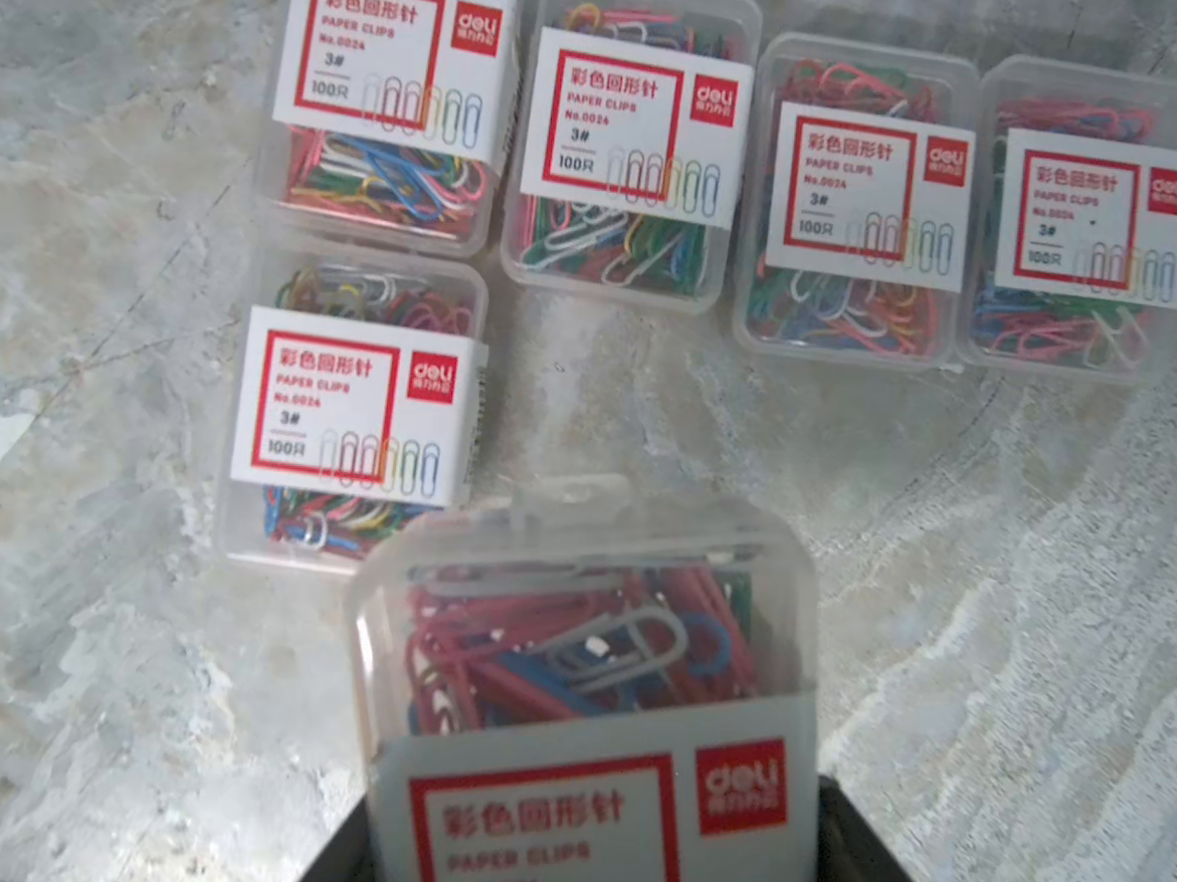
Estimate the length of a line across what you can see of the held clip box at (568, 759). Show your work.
Physical size ≈ 4.9 cm
Opposite edges: (367, 759), (816, 759)
Size in pixels = 816 - 367 = 449 px
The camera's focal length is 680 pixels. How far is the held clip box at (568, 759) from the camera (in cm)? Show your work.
Distance from the camera = focal length × physical size / size in pixels = 680 × 4.9 / 449 = 7.4 cm
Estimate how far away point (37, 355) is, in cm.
16.7
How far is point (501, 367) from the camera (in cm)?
17.6
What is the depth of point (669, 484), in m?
0.18
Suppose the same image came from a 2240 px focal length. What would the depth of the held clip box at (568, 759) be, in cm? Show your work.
Distance from the camera = focal length × physical size / size in pixels = 2240 × 4.9 / 449 = 24.4 cm
